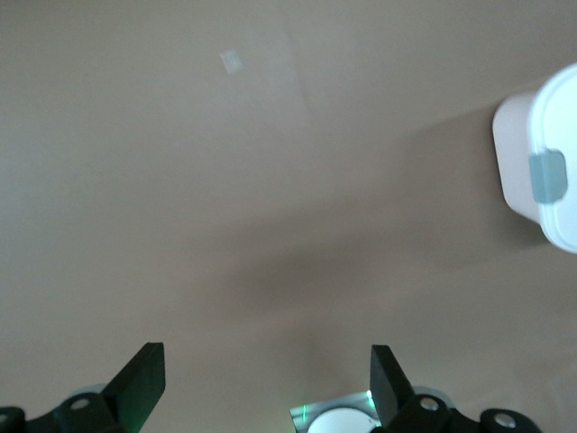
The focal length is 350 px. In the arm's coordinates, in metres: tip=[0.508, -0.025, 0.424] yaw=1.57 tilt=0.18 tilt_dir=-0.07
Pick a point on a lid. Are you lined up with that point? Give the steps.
Lid: pixel (554, 112)
Spot straight below the gripper: (287, 190)
Error right in the image ≈ 0.318 m
Error up in the image ≈ 0.112 m
Image right, in the arm's axes = (cos(yaw), sin(yaw)) = (cos(1.57), sin(1.57)) = (0.001, 1.000)
Image up, in the arm's axes = (-sin(yaw), cos(yaw)) = (-1.000, 0.001)
Move = error right * image right + error up * image up = 0.318 * (0.001, 1.000) + 0.112 * (-1.000, 0.001) = (-0.112, 0.318) m
Goal = tip + move = (0.508, -0.025) + (-0.112, 0.318) = (0.396, 0.293) m
Length of the move = sqrt((-0.112)^2 + 0.318^2) = 0.337 m
Lined up (within 0.02 m)? 0.337 >= 0.02, so no
